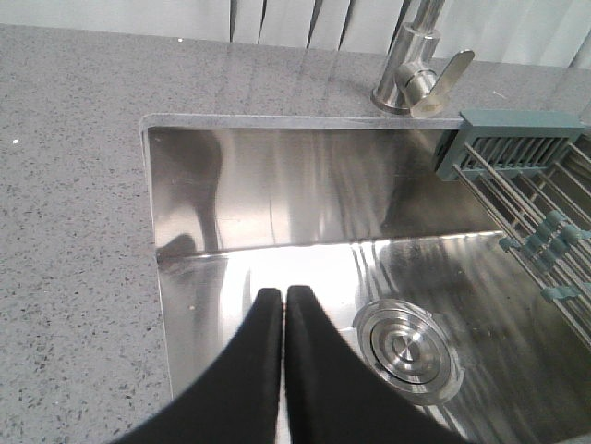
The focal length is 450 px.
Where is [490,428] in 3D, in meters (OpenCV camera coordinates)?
(0.231, 0.252, 0.513)

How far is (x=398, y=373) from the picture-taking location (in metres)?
0.53

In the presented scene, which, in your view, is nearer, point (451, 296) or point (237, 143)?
point (237, 143)

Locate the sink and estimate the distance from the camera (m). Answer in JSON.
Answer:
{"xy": [278, 185], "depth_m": 0.545}

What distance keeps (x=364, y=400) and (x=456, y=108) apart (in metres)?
0.59

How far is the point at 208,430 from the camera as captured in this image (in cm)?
6.0

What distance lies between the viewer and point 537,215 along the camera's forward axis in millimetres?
485

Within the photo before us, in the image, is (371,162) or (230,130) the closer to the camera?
(230,130)

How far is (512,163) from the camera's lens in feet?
2.10

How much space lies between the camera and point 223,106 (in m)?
0.48

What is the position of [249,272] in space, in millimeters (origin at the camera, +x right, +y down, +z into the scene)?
(-43, 90, 584)

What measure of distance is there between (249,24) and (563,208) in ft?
1.60

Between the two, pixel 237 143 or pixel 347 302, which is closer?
pixel 237 143

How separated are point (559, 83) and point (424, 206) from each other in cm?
31.9

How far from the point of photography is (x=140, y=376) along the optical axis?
0.25 m

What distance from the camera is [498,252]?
2.361ft

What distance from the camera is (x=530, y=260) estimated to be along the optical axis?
49.3 centimetres

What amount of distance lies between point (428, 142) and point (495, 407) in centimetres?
32.0

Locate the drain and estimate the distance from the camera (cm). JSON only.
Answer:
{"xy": [406, 350], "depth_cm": 55.9}
